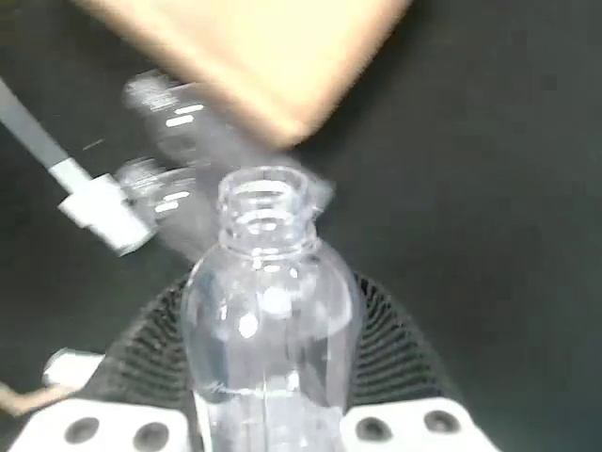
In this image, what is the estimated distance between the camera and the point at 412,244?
278mm

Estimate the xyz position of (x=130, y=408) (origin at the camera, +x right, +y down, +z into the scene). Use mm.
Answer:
(-30, 34, 78)

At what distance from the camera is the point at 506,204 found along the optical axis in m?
0.285

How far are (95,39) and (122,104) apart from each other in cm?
3.7

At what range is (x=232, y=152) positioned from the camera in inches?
8.98

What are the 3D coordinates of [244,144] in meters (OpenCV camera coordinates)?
(-0.028, -0.041, 0.229)

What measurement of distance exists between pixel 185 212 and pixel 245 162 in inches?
1.90

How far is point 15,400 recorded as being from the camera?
0.811 feet

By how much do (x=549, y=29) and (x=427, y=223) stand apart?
15.1 cm

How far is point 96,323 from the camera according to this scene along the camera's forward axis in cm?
25.0

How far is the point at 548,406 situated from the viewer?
1.005 feet

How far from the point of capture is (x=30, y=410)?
24.8 cm

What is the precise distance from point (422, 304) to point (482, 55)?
165mm

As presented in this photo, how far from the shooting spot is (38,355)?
9.72 inches
